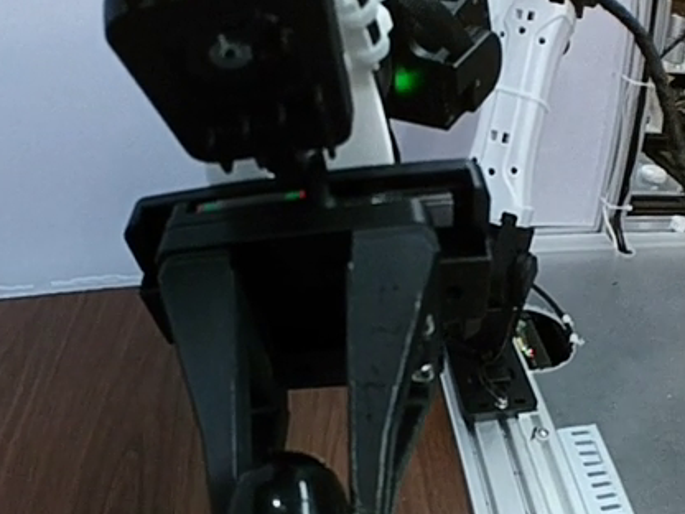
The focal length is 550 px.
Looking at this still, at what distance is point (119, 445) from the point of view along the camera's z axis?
0.442m

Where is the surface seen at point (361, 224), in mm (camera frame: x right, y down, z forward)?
(4, -8, 131)

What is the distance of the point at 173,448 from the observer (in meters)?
0.440

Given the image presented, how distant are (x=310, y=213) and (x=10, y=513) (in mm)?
426

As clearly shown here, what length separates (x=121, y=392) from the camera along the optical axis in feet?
1.629

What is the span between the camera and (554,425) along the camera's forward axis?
0.444 m

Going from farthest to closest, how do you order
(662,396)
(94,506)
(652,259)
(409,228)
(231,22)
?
1. (652,259)
2. (662,396)
3. (94,506)
4. (409,228)
5. (231,22)

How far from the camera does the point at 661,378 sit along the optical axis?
48.2 centimetres

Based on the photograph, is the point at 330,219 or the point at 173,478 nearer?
the point at 330,219

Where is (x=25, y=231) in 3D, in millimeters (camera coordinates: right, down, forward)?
(-428, -43, 667)

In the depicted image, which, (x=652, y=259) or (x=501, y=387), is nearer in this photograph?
(x=501, y=387)

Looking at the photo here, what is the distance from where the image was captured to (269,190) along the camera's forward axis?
14.6cm

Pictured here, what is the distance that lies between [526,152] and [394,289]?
0.333 meters

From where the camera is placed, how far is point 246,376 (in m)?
0.118

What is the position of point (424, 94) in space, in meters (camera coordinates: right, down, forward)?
(0.033, -0.066, 0.219)

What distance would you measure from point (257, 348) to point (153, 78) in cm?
6.8

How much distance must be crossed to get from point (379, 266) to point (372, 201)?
21mm

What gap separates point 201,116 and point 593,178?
693 millimetres

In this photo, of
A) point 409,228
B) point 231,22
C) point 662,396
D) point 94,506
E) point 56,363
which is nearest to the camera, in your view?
point 231,22

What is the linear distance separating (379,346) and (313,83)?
0.056 m

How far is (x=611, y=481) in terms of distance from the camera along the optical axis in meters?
0.388

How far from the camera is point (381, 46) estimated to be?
120 millimetres

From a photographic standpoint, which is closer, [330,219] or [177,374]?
[330,219]
